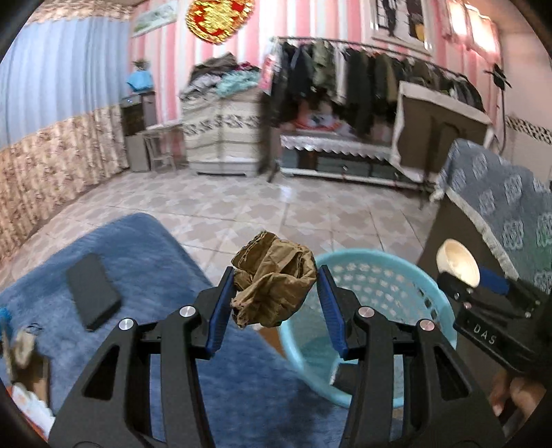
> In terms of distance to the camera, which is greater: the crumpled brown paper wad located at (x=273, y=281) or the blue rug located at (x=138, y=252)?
the blue rug
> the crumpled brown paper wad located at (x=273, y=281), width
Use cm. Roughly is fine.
about 4 centimeters
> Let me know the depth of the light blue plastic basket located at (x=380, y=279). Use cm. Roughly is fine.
about 33 centimeters
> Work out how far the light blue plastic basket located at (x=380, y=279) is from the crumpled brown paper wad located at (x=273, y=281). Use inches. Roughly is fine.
about 12 inches
